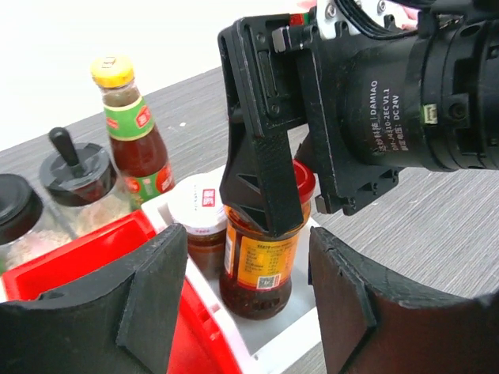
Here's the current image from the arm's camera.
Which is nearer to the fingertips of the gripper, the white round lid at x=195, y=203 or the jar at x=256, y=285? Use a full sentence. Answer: The fingertips lie closer to one of the white round lid at x=195, y=203 and the jar at x=256, y=285: the jar.
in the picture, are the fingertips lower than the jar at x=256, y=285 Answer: No.
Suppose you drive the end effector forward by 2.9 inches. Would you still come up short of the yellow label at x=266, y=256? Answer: no
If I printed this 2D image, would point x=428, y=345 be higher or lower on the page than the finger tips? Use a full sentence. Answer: Point x=428, y=345 is lower in the 2D image.
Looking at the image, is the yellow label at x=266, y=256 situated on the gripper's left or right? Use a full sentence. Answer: For alignment with the yellow label at x=266, y=256, the direction of travel is right.
